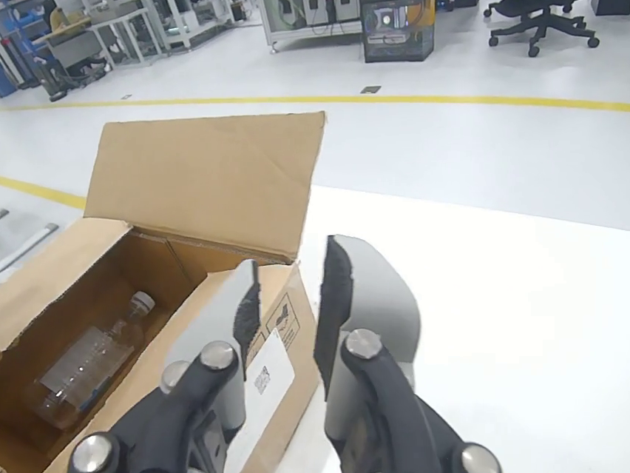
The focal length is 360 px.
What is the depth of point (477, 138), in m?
1.717
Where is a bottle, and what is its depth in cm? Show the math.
Location: (78, 379)
Opposite edges: (77, 339), (114, 376)
Span in the image = sqrt((114 - 77)**2 + (376 - 339)**2) = 52 px
True span ~ 6.1 cm
Distance = focal length * true span / span in the image = 360 * 6.1 / 52 = 42.2 cm
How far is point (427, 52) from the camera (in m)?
2.563
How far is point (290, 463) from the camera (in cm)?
32.9
